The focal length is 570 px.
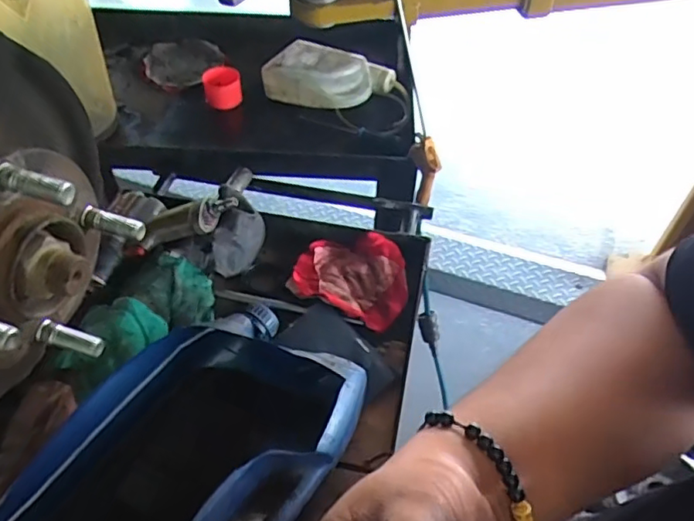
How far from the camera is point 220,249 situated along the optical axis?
74.1 centimetres

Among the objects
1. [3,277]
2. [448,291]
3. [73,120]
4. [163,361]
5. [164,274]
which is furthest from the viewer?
[448,291]

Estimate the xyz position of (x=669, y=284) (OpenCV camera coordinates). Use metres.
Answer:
(0.196, 0.015, 0.347)

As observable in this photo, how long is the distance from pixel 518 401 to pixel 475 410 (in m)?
0.024

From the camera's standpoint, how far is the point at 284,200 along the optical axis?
881 millimetres

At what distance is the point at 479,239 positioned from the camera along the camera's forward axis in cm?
184.8

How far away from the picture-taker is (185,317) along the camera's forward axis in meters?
0.693

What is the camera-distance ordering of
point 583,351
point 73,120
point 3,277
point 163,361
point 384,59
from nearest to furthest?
point 3,277 < point 583,351 < point 73,120 < point 163,361 < point 384,59

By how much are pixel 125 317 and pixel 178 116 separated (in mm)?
498

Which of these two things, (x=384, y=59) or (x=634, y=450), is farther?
(x=384, y=59)

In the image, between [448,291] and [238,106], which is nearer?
[238,106]

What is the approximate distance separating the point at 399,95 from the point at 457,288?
2.715ft

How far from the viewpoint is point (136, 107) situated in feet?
3.417

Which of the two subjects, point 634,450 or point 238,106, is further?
point 238,106

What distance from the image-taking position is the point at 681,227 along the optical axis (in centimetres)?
150.7

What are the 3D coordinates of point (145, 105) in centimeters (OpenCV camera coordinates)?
(-36.5, -28.1, 103.7)

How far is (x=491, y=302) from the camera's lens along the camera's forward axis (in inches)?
67.17

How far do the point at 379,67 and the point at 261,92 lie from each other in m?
0.224

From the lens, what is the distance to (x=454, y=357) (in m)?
1.626

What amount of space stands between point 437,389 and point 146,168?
0.699 meters

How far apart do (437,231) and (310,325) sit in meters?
1.201

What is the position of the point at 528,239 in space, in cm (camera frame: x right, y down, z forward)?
(58.9, -6.9, 186.1)

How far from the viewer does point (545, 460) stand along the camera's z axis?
0.901 ft
